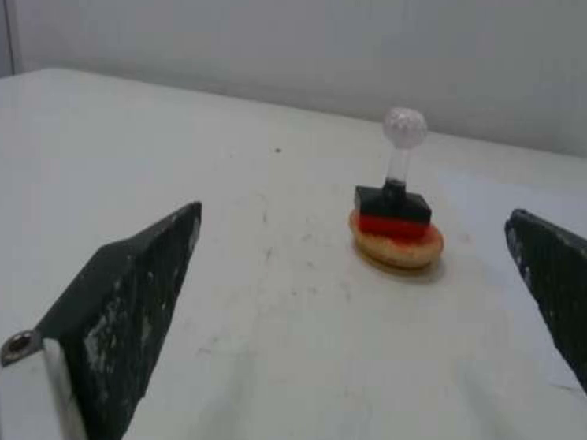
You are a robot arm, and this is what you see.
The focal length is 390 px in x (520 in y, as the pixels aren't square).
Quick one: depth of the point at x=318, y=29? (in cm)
53.3 centimeters.
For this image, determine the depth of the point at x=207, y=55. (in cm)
56.9 centimeters.
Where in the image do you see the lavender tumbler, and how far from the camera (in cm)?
Not visible.
